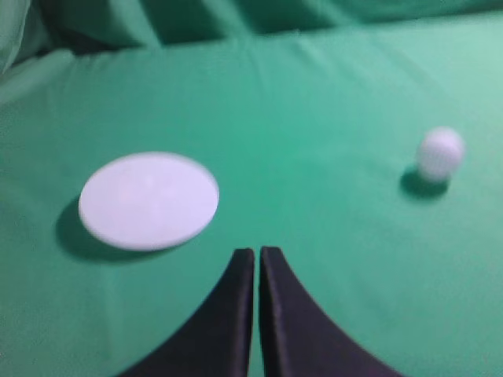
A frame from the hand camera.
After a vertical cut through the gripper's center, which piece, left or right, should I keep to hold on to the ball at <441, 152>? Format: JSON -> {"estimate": "right"}
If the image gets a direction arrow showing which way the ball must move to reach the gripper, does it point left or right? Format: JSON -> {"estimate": "left"}
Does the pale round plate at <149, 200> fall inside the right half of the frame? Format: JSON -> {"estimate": "no"}
